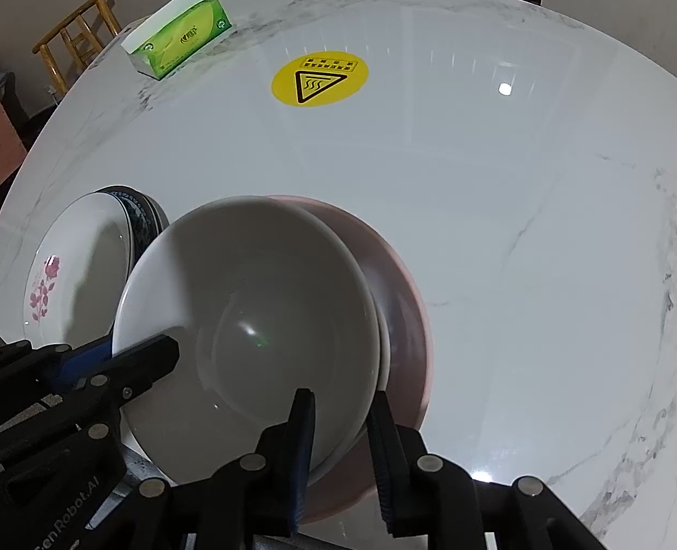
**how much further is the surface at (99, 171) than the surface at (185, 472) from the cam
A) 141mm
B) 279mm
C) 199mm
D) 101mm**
C

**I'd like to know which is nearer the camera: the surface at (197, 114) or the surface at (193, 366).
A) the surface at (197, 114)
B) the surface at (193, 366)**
B

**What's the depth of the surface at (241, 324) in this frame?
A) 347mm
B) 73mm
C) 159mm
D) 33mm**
C

